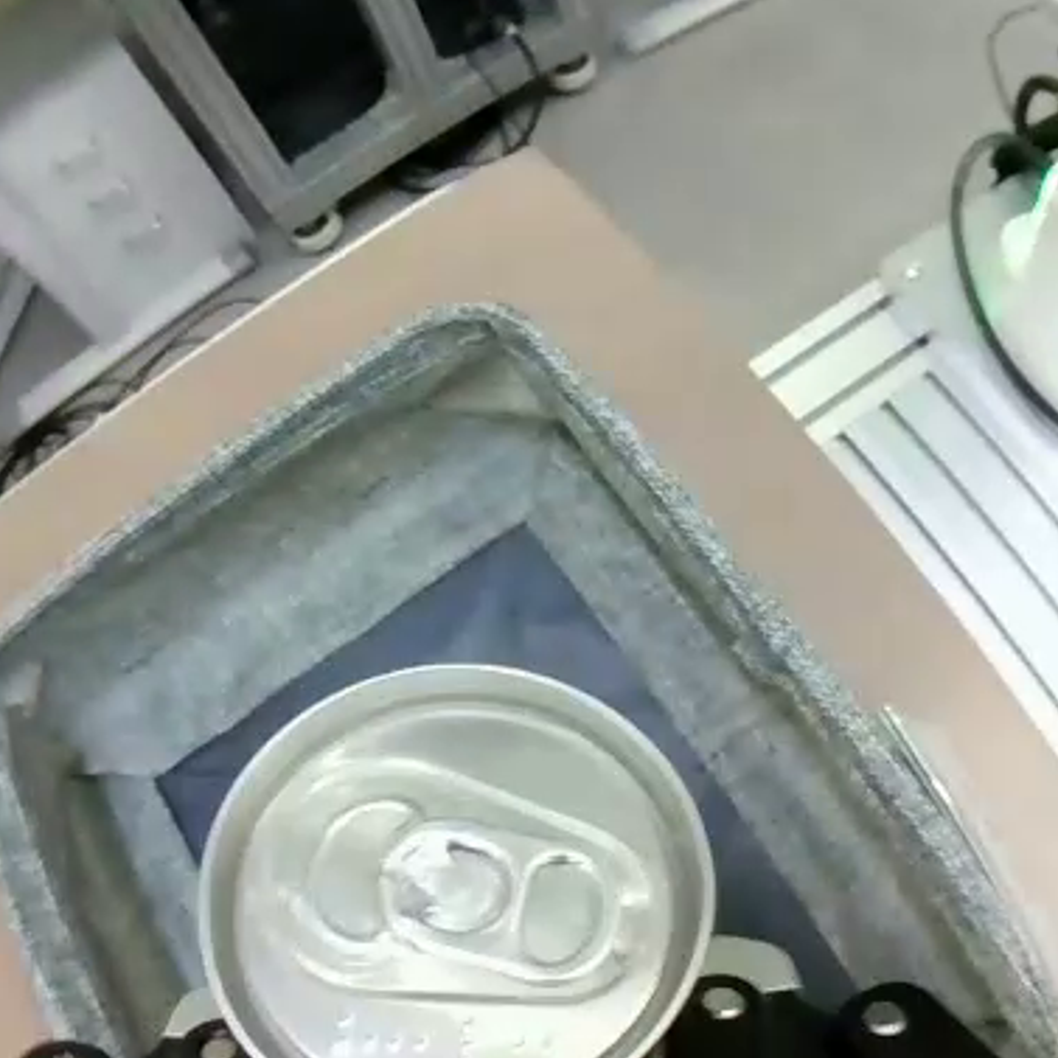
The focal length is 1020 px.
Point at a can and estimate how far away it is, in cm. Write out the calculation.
Location: (456, 899)
Edge pixels: (200, 903), (711, 903)
Apparent size = 711 - 200 = 511 px
True size ≈ 5.4 cm
Depth = focal length * true size / apparent size = 1020 * 5.4 / 511 = 10.8 cm
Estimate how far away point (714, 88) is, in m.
1.433
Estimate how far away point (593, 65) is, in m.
1.470
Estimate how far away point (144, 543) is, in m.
0.307
